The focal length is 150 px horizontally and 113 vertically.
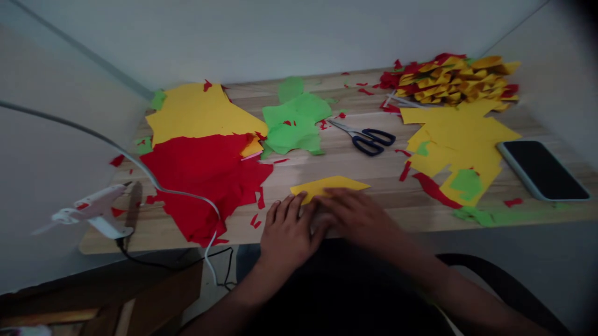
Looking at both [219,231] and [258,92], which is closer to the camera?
[219,231]

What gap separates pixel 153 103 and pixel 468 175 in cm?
85.9

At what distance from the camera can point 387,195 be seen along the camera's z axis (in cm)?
28.0

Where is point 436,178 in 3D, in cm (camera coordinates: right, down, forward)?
(27.5, 3.2, 29.2)

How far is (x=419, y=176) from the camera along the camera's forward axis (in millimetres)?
296

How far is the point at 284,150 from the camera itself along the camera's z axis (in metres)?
0.337

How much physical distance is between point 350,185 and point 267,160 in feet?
0.635

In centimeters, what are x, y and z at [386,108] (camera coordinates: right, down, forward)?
(22.9, -19.9, 38.1)

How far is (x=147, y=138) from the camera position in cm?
39.5

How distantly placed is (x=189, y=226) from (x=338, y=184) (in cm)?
29.2

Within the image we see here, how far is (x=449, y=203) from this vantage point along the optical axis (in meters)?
0.265

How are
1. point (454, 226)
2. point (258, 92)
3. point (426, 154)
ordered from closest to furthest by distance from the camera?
1. point (454, 226)
2. point (426, 154)
3. point (258, 92)

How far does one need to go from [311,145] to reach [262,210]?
0.214 meters

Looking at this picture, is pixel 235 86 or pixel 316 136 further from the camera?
pixel 235 86

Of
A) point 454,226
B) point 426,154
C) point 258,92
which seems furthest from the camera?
point 258,92

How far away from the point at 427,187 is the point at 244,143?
40.8 cm

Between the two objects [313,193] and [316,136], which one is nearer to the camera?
[313,193]

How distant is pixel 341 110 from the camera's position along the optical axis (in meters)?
0.388

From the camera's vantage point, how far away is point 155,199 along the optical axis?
321 mm

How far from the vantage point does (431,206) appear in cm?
26.4

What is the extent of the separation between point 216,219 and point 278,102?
0.409 meters

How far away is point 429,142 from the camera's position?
0.326 m

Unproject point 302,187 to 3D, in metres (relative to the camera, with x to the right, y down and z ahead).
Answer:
(0.009, 0.058, 0.299)
